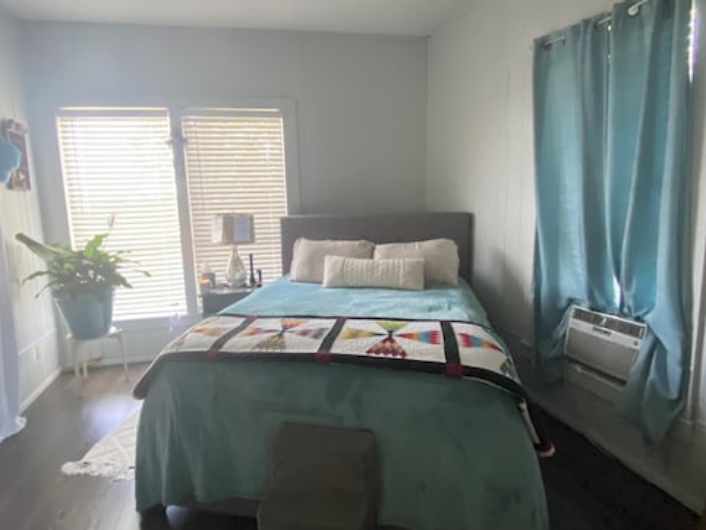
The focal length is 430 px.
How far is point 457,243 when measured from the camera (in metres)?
3.36

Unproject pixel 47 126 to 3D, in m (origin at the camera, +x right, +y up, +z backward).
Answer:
(-2.32, 1.05, -3.10)

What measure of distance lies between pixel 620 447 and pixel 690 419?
45 centimetres

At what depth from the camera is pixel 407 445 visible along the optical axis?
1504mm

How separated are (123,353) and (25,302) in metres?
0.74

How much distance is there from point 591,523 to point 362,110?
10.4 ft

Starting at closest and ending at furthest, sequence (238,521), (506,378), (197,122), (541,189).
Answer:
(506,378) → (238,521) → (541,189) → (197,122)

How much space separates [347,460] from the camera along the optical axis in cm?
142

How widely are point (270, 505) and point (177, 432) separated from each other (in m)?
0.52

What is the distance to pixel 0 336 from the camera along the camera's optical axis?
2.34 m

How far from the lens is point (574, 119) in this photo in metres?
2.23

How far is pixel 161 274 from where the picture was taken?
11.4 ft

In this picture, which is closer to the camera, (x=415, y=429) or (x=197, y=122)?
(x=415, y=429)

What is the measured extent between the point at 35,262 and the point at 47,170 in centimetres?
73

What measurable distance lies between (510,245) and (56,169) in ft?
11.1

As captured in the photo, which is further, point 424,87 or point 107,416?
point 424,87

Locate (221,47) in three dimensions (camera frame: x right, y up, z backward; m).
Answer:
(-1.05, 1.73, -3.36)

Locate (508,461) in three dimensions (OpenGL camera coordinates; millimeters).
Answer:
(491, -629, -1403)

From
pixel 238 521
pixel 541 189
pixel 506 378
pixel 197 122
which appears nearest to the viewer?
pixel 506 378

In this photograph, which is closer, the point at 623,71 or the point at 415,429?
the point at 415,429

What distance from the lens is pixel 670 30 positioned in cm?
178

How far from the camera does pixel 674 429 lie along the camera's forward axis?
190 cm

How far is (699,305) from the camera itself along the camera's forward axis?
178 centimetres
